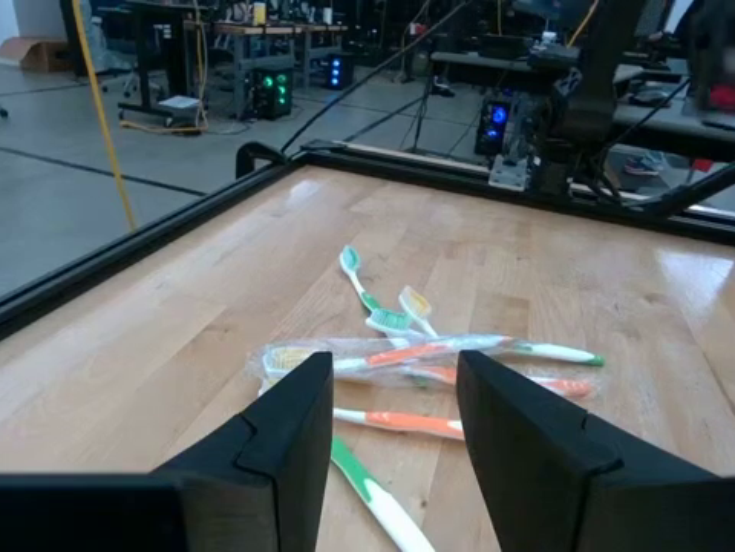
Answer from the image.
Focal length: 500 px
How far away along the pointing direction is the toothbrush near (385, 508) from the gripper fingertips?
approximately 95 mm
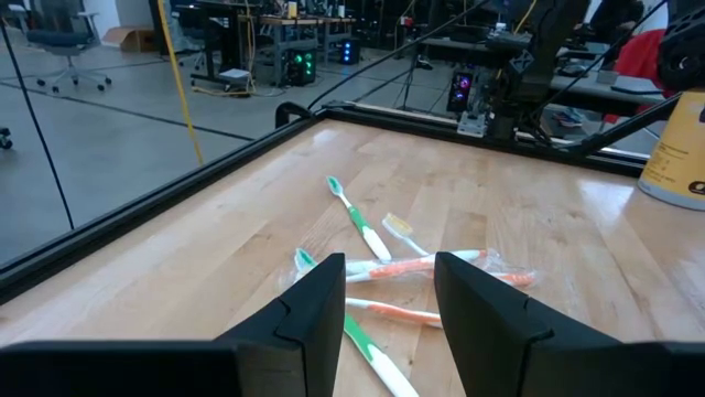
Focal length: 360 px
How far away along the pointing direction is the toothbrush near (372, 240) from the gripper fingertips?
approximately 247 mm
